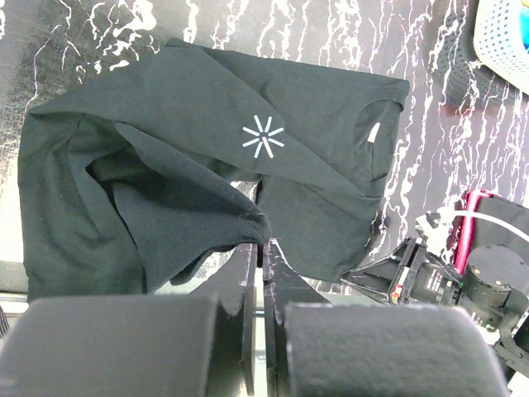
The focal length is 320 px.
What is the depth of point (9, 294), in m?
0.32
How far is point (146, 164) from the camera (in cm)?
33.5
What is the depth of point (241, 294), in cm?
8.1
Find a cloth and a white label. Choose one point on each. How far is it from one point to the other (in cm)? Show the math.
Cloth: pixel (131, 159), depth ~ 34.3 cm
White label: pixel (374, 132), depth ~ 52.4 cm
Offset in the image plane ~ 32.7 cm
Depth offset = 52.4 - 34.3 = 18.1 cm
Distance = sqrt(offset in the image plane**2 + depth offset**2) = sqrt(32.7**2 + 18.1**2) = 37.4 cm
